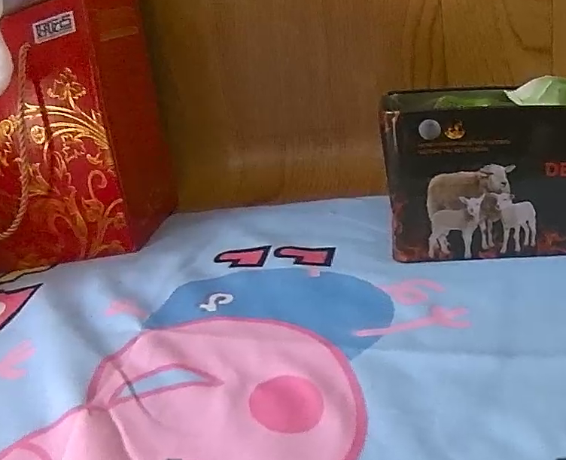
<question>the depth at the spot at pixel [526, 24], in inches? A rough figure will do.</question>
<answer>roughly 15 in</answer>
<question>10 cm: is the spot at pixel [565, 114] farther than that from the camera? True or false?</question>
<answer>true</answer>
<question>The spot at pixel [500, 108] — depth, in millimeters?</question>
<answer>roughly 264 mm</answer>
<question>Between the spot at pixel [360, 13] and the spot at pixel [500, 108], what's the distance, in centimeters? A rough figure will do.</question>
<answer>roughly 19 cm</answer>
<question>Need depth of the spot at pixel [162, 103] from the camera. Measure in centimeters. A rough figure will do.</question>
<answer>roughly 47 cm</answer>
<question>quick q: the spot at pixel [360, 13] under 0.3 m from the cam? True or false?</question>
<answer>false</answer>
